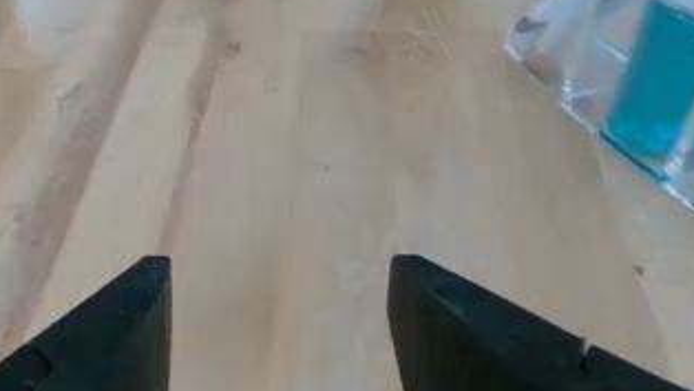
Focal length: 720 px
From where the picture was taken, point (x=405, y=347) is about 103 millimeters away.
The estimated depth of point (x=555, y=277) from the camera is 301 millimeters.
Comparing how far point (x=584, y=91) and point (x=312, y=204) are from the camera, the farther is point (x=584, y=91).
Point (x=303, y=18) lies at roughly 437 millimeters from the camera.
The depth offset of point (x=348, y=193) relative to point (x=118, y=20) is -98 millimeters.
